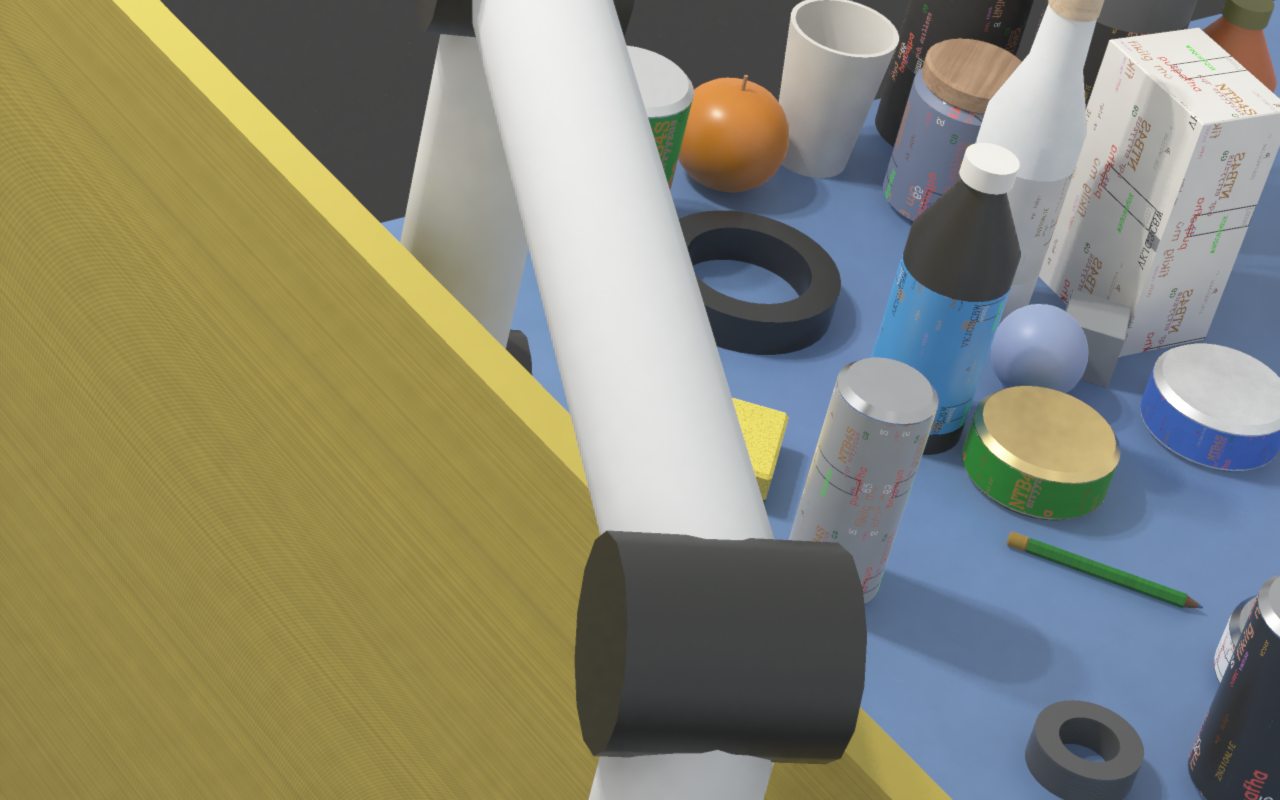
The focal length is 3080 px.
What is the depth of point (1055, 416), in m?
1.743
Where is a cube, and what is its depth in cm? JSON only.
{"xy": [1100, 333], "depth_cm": 181.6}
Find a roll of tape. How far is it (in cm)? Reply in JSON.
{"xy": [775, 257], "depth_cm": 185.7}
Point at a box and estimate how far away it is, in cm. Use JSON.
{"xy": [1164, 184], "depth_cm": 180.1}
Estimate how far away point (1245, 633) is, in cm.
151.9
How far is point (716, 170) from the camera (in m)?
1.889
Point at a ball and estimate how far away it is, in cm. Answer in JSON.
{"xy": [1039, 349], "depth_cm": 177.4}
